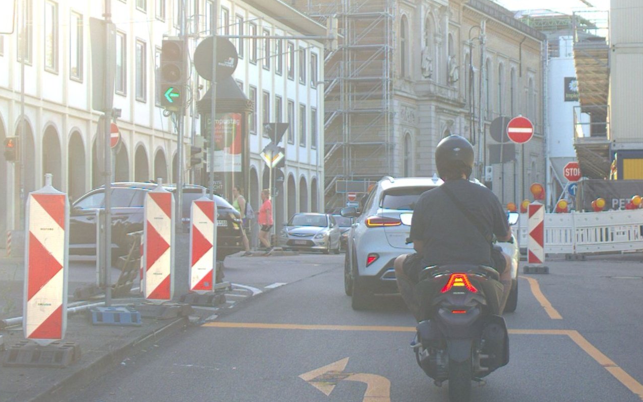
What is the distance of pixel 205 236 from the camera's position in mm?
19333

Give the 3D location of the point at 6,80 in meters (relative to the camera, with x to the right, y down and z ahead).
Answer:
(-8.32, -3.15, 45.68)

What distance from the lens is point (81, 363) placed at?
11952 mm

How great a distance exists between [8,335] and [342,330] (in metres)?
3.80

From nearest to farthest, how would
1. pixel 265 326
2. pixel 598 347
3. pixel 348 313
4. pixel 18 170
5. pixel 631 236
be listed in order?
pixel 598 347 < pixel 265 326 < pixel 348 313 < pixel 631 236 < pixel 18 170

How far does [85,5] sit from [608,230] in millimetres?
20380

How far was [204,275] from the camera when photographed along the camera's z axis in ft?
63.3

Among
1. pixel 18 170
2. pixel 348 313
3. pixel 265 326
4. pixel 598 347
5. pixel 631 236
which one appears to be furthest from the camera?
pixel 18 170

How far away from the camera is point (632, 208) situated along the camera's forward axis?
147ft

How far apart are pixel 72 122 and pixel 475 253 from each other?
42.0 m

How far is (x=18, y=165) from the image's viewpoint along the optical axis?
155 feet

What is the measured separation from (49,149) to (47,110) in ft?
3.61

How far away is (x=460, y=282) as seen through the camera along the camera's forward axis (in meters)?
10.9

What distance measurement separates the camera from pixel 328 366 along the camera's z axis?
13.4 meters

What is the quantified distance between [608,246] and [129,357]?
92.3ft

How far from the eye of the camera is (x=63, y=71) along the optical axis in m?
51.1

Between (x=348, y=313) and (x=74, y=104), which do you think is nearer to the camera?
(x=348, y=313)

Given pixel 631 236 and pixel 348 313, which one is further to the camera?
pixel 631 236

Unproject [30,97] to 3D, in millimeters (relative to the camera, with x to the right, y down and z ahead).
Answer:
(-8008, -2816, 47569)

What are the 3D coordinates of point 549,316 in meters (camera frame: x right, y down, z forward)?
(2.47, 1.24, 18.77)

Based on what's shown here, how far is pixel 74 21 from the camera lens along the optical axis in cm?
5221

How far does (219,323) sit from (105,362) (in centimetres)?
481
